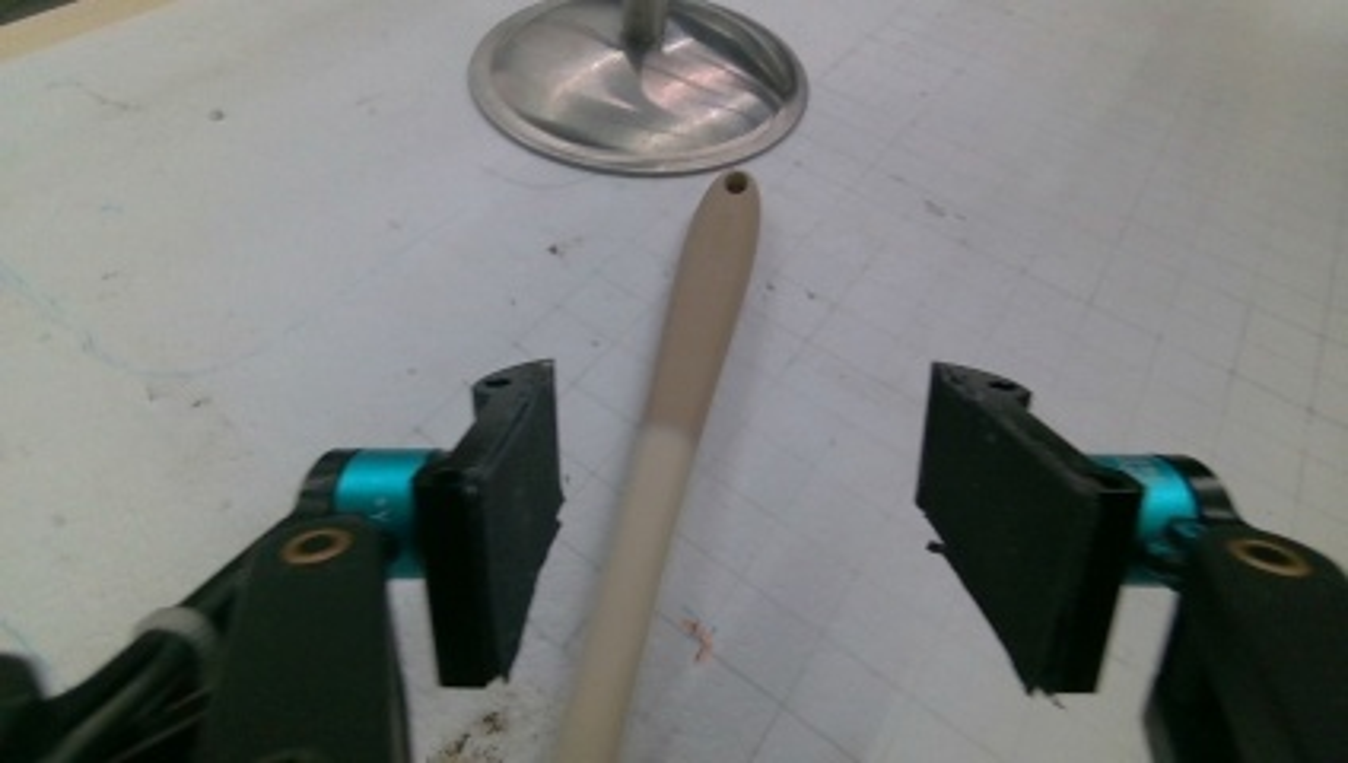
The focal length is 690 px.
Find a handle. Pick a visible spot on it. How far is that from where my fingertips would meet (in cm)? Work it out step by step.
Where the fingertips would meet: at (732, 427), depth ≈ 11.4 cm
Handle: at (675, 430), depth ≈ 19.4 cm
Forward = object depth − fingertip depth = 19.4 − 11.4 = 8.0 cm
Right of the fingertips ≈ -0.9 cm
Down from the fingertips ≈ 0.6 cm
Total distance = √(forward² + right² + down²) = √(8.0² + (-0.9)² + 0.6²) = 8.1 cm
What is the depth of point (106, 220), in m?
0.232
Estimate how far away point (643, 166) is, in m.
0.265
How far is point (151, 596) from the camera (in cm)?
16.0
